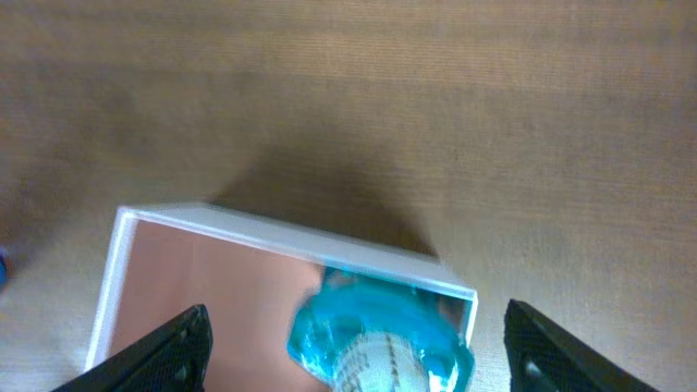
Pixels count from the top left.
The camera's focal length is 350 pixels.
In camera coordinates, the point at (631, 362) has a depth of 25.4 cm.
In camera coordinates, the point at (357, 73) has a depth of 27.1 cm.
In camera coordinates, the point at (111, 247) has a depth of 28.7 cm.
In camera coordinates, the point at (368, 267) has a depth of 18.9 cm.
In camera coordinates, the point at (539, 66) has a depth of 26.0 cm.
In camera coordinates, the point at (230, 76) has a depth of 27.9 cm.
